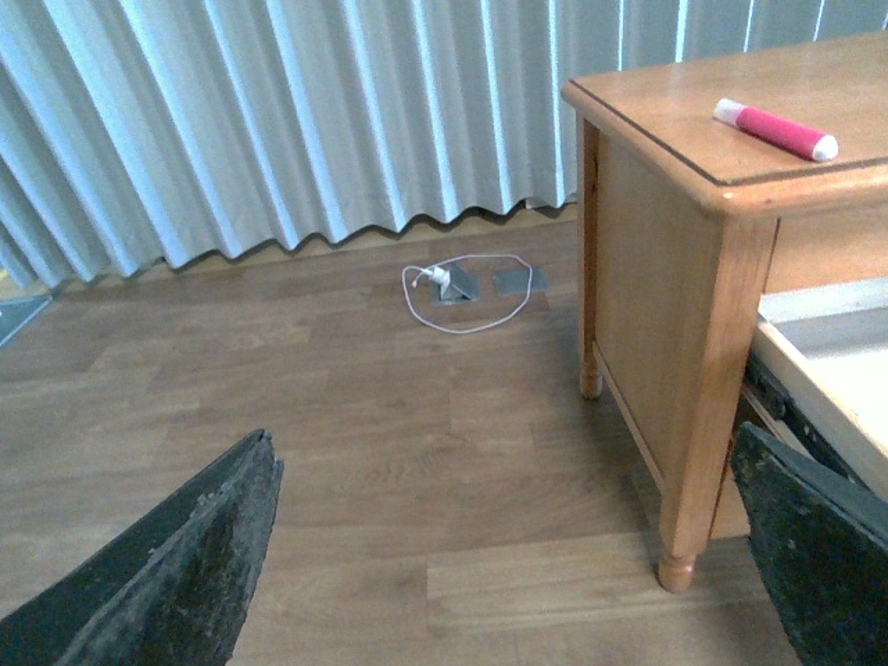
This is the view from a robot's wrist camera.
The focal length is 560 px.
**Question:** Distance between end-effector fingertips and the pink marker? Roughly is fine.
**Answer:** 368 mm.

